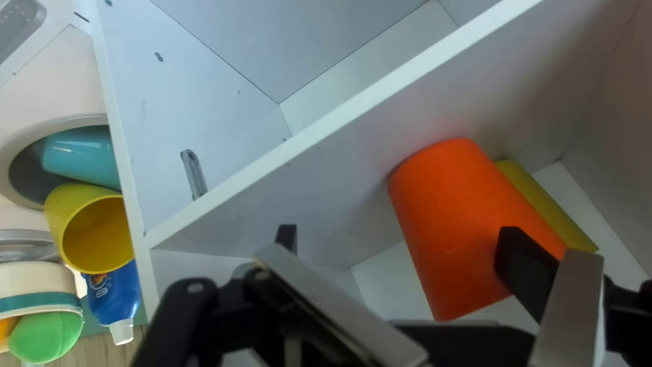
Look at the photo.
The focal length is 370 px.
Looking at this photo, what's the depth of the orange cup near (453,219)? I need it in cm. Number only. 18.6
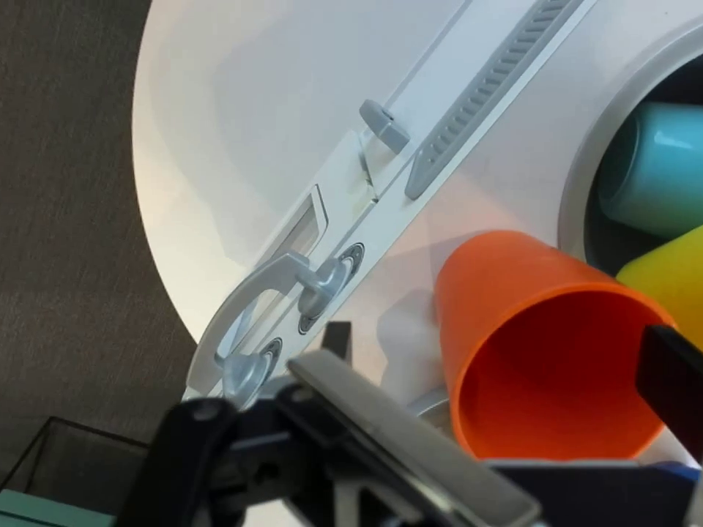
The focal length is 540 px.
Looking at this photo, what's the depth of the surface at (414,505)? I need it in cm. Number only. 7.9
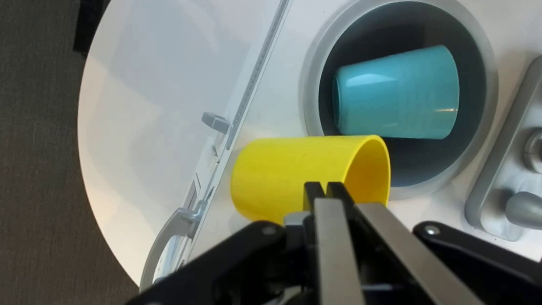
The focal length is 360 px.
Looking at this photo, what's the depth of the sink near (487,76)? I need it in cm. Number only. 29.2
